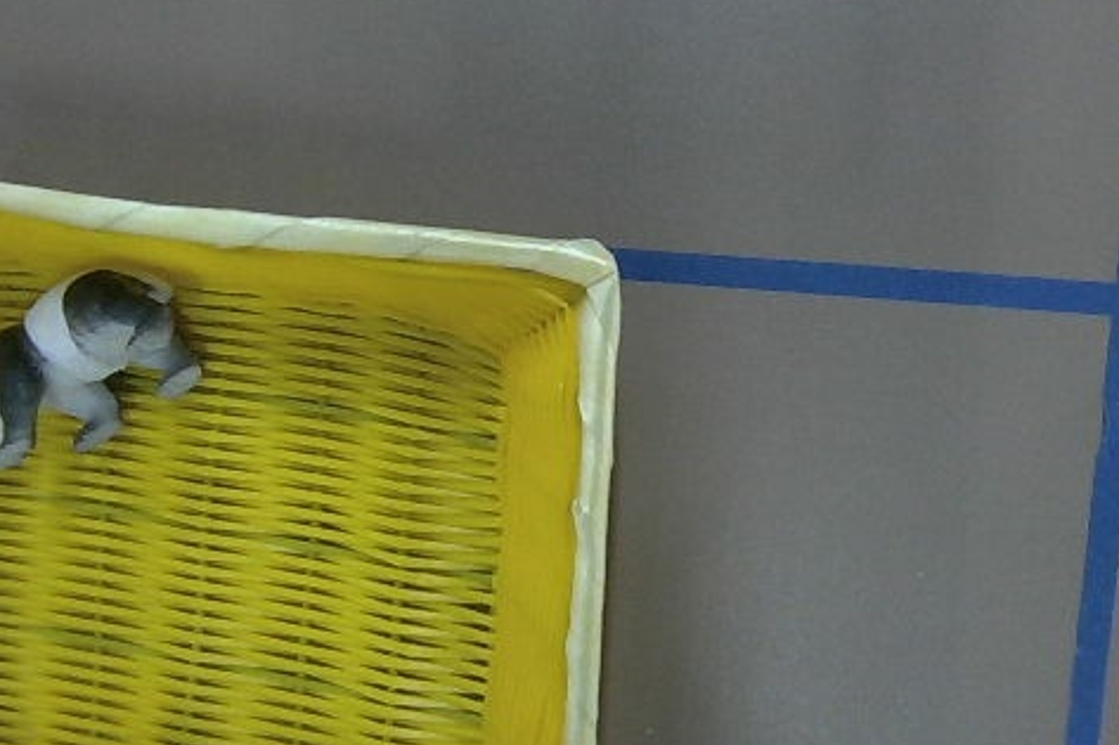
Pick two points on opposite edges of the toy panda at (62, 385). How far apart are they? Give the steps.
Real size ~ 4.5 cm
Edges: (23, 321), (100, 445)
Apparent size = sqrt((100 - 23)**2 + (445 - 321)**2) = 146 px
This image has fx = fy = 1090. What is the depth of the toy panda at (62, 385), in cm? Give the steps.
Distance from the camera = focal length * real size / apparent size = 1090 * 4.5 / 146 = 33.6 cm
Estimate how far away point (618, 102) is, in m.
0.347
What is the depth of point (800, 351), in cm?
34.4
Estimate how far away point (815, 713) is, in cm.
34.8
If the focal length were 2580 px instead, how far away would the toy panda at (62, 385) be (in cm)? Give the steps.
Distance from the camera = focal length * real size / apparent size = 2580 * 4.5 / 146 = 79.5 cm
